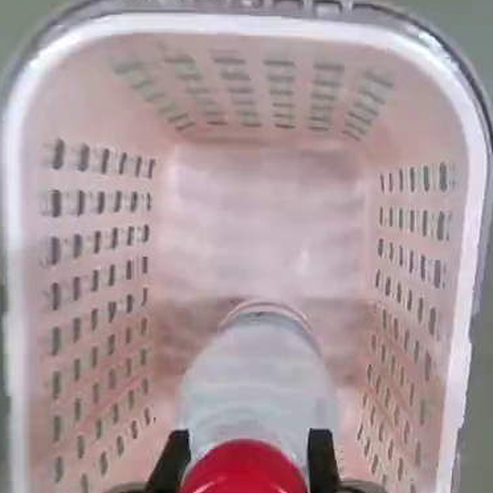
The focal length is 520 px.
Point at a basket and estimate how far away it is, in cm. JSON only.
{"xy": [208, 150], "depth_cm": 32.2}
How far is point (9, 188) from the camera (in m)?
0.19
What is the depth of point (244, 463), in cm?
11.5
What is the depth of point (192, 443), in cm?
13.8
